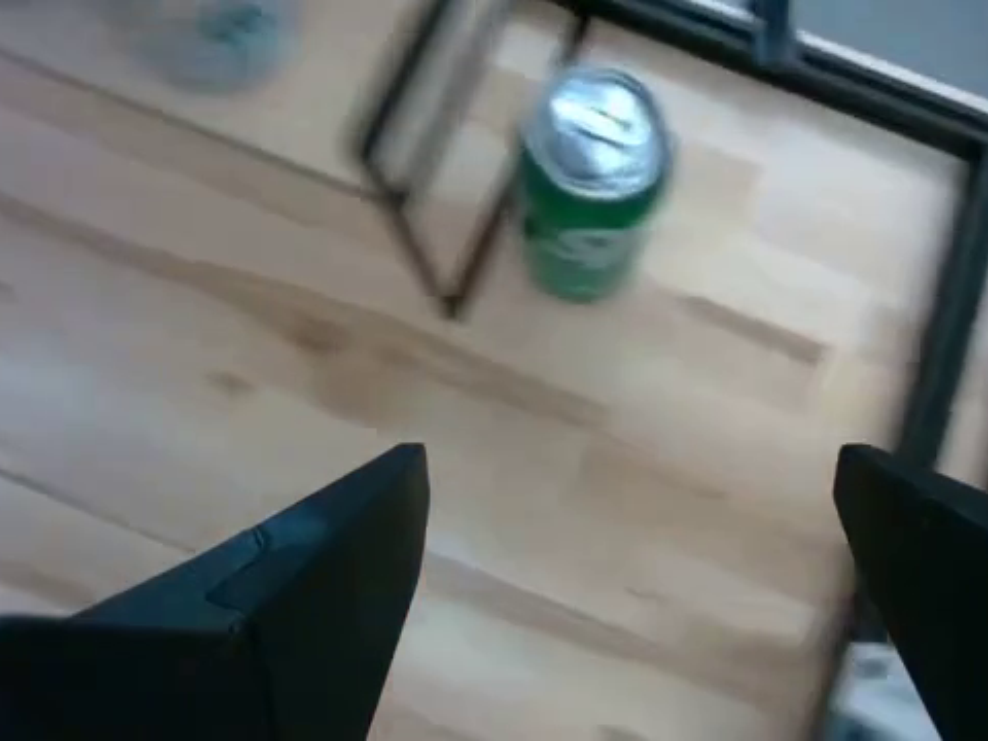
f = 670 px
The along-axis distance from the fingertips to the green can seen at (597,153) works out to 15.8 cm.
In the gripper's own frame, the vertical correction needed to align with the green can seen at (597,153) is 4.3 cm up.
